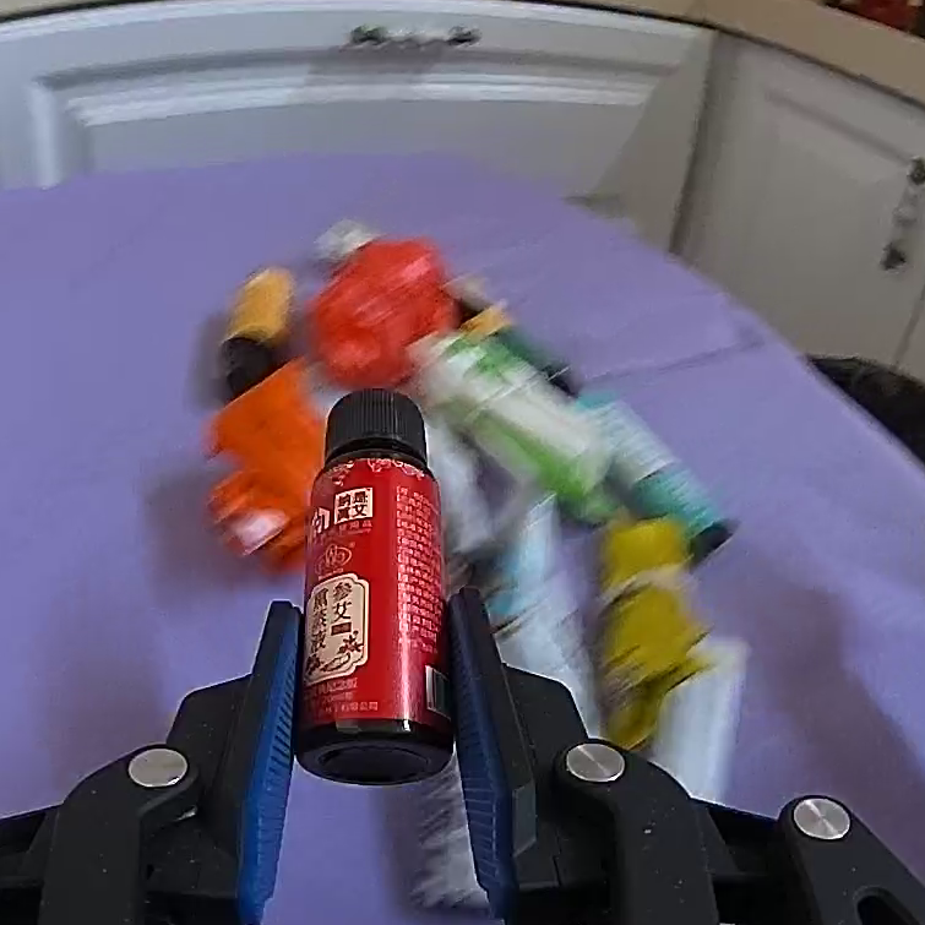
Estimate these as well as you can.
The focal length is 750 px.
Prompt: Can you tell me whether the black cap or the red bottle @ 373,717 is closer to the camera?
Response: red bottle

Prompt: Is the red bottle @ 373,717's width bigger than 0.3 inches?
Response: Yes

